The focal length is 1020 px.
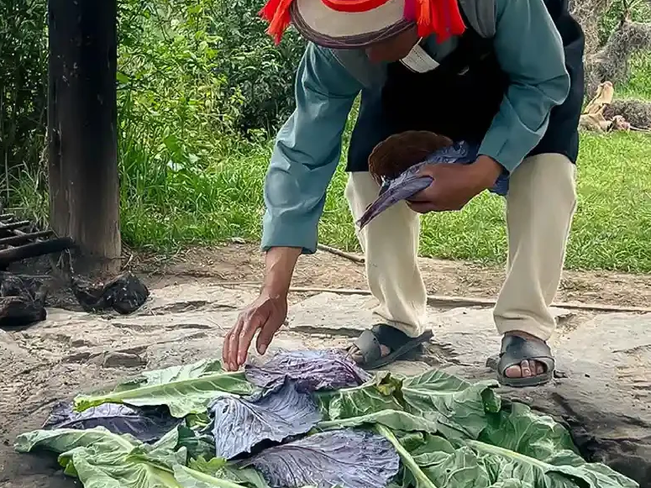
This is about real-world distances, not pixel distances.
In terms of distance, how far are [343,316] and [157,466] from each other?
61.7 inches

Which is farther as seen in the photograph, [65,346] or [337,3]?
[65,346]

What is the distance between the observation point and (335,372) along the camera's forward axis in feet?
8.90

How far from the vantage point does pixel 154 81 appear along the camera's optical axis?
5.91m

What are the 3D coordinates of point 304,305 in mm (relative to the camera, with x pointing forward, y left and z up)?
(3974, 81, -238)

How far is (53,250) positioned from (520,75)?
94.3 inches

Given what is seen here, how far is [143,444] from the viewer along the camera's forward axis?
2.40 metres

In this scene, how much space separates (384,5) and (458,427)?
104 cm

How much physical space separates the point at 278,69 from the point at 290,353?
5.57m

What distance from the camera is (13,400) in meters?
2.90

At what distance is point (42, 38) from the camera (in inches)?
198

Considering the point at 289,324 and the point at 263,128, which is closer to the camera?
the point at 289,324

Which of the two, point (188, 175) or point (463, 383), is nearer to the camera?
point (463, 383)

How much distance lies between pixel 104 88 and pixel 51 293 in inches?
34.5

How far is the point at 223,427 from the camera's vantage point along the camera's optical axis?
242 cm

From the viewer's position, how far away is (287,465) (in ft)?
7.57

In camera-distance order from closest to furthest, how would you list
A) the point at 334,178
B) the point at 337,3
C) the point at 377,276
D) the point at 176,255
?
the point at 337,3 < the point at 377,276 < the point at 176,255 < the point at 334,178

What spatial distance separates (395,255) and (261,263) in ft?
6.12

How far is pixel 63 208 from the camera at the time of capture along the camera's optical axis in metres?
4.41

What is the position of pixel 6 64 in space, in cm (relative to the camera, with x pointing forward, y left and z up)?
(501, 155, 87)

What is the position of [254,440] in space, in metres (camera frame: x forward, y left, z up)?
(2.36, 0.16, -0.45)

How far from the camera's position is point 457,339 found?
11.3ft

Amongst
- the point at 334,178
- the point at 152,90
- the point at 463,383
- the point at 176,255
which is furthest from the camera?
the point at 334,178
